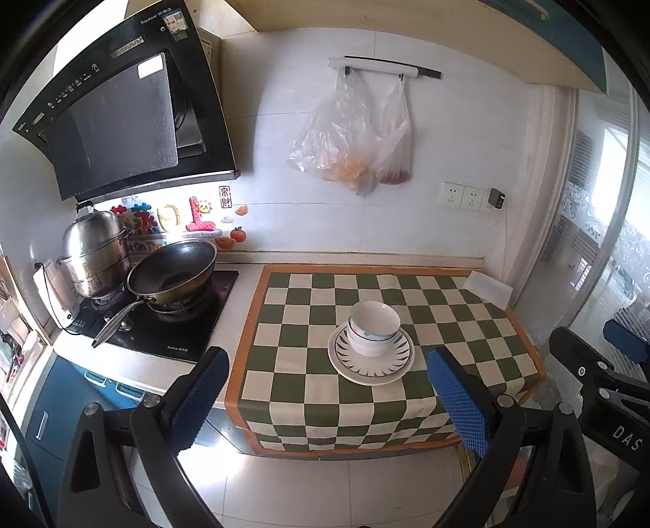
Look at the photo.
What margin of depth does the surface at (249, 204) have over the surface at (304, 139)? 0.226 m
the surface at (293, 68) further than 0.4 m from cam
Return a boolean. True
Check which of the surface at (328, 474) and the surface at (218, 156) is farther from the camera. The surface at (328, 474)
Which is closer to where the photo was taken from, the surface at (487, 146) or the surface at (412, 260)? The surface at (487, 146)
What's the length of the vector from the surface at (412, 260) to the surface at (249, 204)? 0.628 m
